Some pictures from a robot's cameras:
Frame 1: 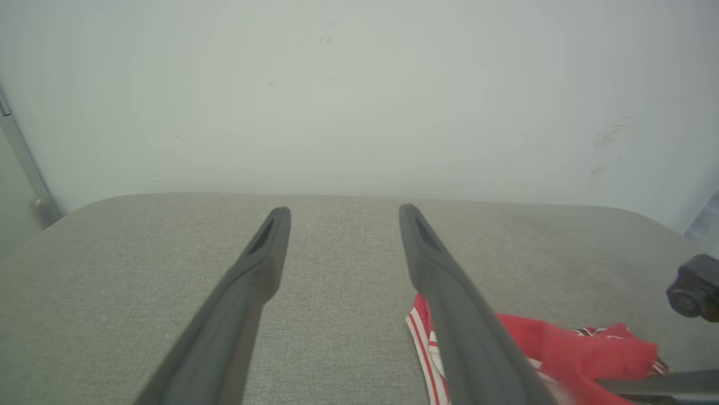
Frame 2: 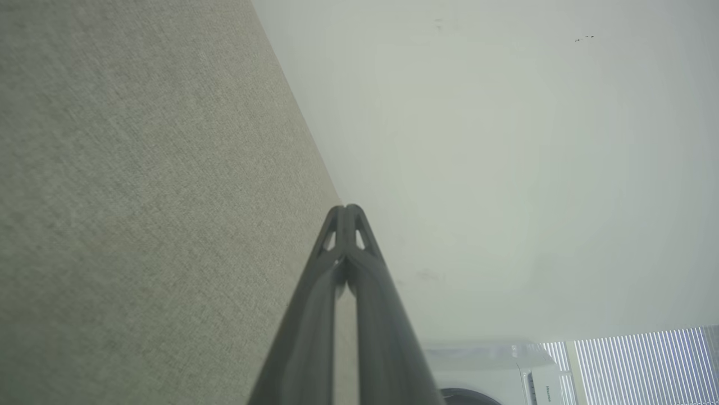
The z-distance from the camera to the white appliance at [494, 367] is 117.6 cm.
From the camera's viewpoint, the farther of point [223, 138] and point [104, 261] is point [223, 138].
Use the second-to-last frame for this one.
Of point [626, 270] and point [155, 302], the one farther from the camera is point [626, 270].
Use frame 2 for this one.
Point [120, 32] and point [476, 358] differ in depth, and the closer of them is point [120, 32].
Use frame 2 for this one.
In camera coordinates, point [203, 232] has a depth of 18.9 cm.
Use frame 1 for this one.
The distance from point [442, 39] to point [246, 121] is 44.5 cm.
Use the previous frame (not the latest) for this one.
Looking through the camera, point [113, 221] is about 39.1 cm away.
